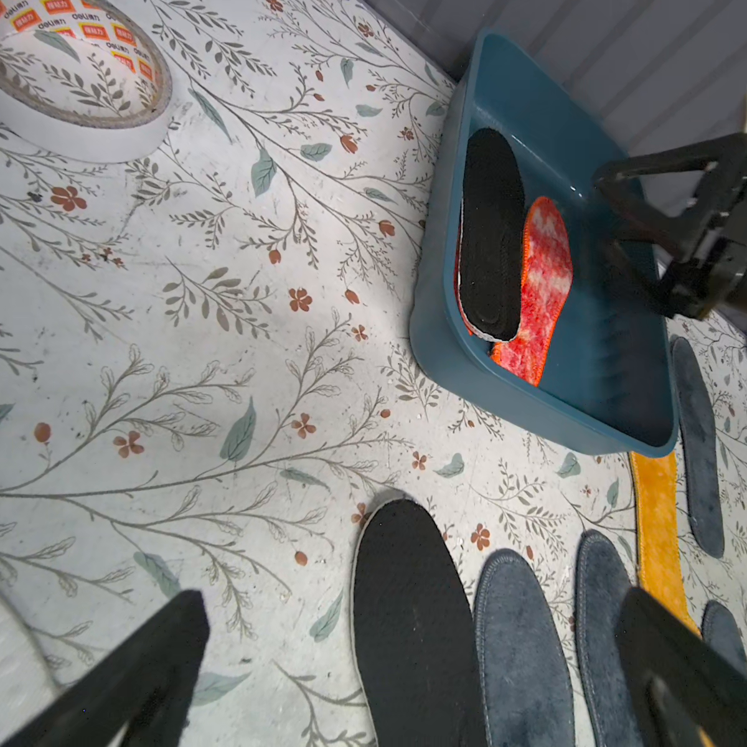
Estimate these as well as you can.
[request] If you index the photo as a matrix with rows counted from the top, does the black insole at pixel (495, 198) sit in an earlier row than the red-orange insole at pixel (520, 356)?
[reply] yes
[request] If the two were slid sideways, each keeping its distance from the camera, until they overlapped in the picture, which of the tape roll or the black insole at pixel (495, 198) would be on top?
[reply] the tape roll
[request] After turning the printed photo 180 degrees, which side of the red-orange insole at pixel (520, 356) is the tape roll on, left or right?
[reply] right
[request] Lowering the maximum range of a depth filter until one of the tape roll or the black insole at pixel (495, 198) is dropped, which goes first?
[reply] the black insole
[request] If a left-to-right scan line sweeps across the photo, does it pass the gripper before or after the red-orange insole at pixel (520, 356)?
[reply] before
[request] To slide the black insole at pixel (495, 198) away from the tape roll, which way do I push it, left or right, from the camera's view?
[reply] right
